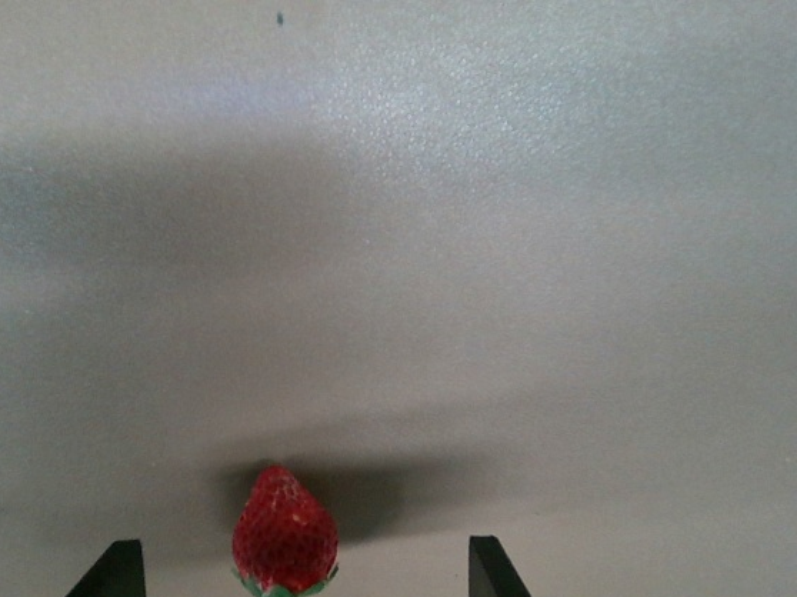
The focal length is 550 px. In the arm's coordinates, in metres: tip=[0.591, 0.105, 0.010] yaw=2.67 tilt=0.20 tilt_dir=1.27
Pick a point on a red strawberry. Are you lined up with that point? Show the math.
Red strawberry: pixel (284, 539)
Where the gripper would land: (307, 546)
Error right in the image ≈ -0.005 m
Error up in the image ≈ 0.008 m
Image right, in the arm's axes = (cos(yaw), sin(yaw)) = (cos(2.67), sin(2.67)) = (-0.891, 0.454)
Image up, in the arm's axes = (-sin(yaw), cos(yaw)) = (-0.454, -0.891)
Move = error right × image right + error up × image up = -0.005 × (-0.891, 0.454) + 0.008 × (-0.454, -0.891) = (0.001, -0.009) m
Target = tip + move = (0.591, 0.105) + (0.001, -0.009) = (0.592, 0.096) m
Length of the move = √(0.001² + (-0.009)²) = 0.009 m
Lined up (within 0.02 m)? 0.009 < 0.02, so yes
